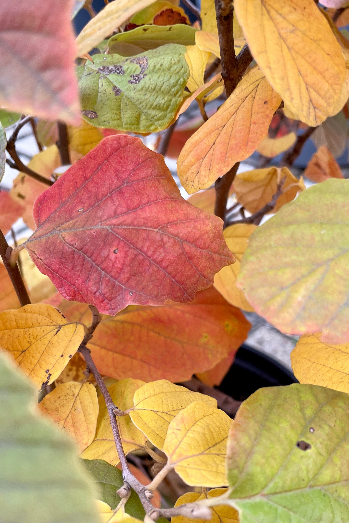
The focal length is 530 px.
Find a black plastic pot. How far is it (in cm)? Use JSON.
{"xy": [254, 374], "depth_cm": 44.5}
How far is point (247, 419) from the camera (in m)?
0.18
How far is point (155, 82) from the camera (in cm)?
22.4
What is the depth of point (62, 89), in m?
0.13
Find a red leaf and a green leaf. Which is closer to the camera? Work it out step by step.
Red leaf: pixel (124, 231), depth ≈ 20.4 cm
Green leaf: pixel (134, 89), depth ≈ 22.6 cm
Compare the depths: 20.4 < 22.6
Closer to the camera: red leaf
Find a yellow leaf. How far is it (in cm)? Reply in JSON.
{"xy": [228, 133], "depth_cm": 20.6}
